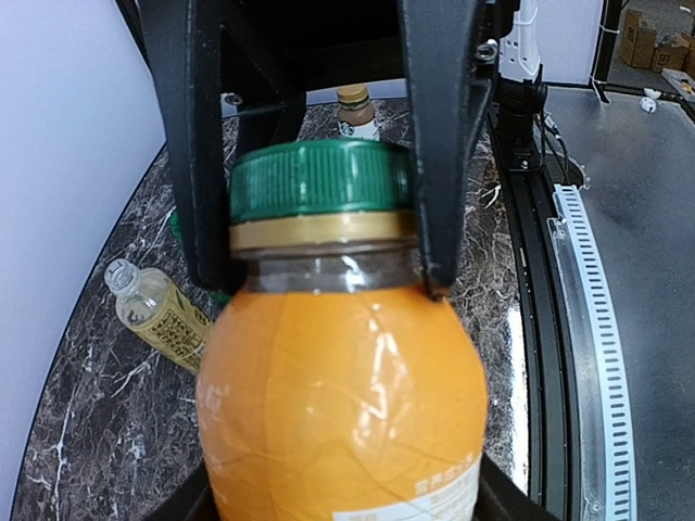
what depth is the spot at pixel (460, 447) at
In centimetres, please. The z-distance from the camera to the spot at pixel (460, 447) is 5.4 cm.
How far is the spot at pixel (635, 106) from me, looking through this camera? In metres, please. The camera is separated from the spot at pixel (635, 106) by 0.586 m.
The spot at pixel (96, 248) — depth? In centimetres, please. The spot at pixel (96, 248) appears at a camera distance of 63.1 cm.
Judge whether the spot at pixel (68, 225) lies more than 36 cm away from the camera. Yes
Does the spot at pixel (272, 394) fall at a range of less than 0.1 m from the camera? Yes
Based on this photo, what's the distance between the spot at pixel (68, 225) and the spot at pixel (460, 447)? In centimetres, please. Taking depth into account, the spot at pixel (68, 225) and the spot at pixel (460, 447) are 73.3 cm apart.
